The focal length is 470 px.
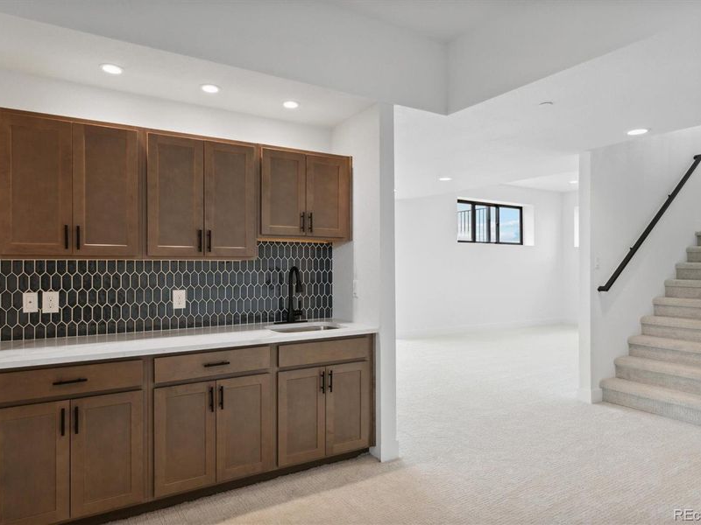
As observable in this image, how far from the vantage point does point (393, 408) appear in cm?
322

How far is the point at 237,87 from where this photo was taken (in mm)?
2896

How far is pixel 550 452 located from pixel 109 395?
2.80 meters

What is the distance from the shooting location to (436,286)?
824 centimetres

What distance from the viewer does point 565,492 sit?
269cm

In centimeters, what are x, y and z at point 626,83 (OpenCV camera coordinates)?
(168, -109, 285)

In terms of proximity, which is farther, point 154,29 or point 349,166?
point 349,166

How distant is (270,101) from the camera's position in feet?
10.3

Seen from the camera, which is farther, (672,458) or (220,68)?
(672,458)

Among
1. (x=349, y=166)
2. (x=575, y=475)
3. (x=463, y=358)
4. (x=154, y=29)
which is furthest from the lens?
(x=463, y=358)

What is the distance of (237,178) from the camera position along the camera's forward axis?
3.01 m

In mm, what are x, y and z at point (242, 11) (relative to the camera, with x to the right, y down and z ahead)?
(-602, -1399, 2648)

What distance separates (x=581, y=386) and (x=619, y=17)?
3.34 m

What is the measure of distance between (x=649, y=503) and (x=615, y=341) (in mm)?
2357

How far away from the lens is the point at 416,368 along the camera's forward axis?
5.77 meters

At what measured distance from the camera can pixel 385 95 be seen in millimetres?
3168

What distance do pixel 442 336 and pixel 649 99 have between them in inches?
219

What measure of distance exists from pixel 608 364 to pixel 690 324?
0.85 meters

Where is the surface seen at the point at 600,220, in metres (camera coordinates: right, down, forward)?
(2.42, -0.41, 4.53)

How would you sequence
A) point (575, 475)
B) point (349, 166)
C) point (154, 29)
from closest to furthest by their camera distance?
point (154, 29) → point (575, 475) → point (349, 166)

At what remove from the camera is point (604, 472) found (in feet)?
9.65

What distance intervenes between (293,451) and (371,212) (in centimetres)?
161
